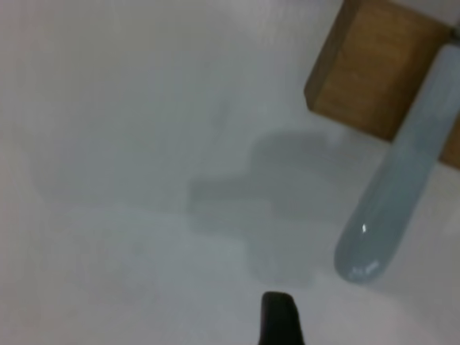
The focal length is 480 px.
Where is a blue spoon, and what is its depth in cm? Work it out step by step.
Pixel: (396, 198)
Edges: (388, 152), (430, 174)
Size in the image = √((430 - 388)² + (174 - 152)²) = 47 px
True size ≈ 1.2 cm
Distance from the camera = focal length × true size / size in the image = 480 × 1.2 / 47 = 12.3 cm
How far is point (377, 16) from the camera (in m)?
0.131
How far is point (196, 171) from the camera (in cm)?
17.9
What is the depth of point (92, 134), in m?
0.180
